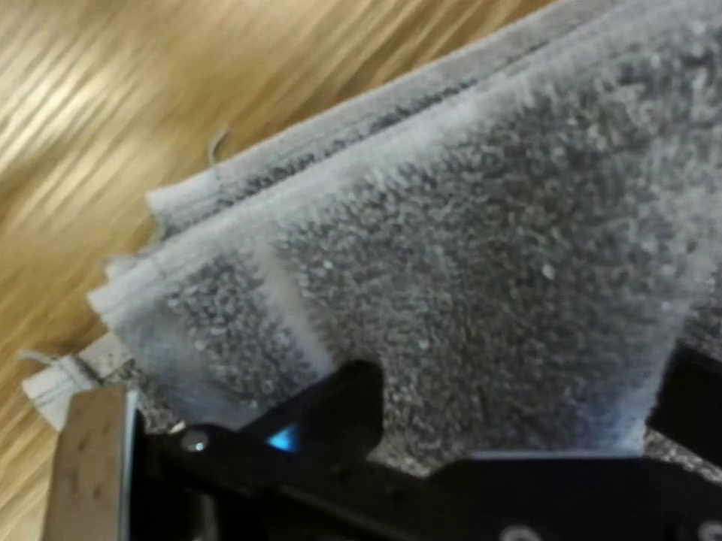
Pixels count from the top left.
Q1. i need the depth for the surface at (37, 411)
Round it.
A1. ~14 cm

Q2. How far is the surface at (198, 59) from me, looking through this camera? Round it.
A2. ~12 cm

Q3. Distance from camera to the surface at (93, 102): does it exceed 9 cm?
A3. yes

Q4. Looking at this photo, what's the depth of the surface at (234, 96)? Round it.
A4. ~13 cm

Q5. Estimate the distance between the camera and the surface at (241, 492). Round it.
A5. ~9 cm

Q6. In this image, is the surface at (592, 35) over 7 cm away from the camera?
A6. yes

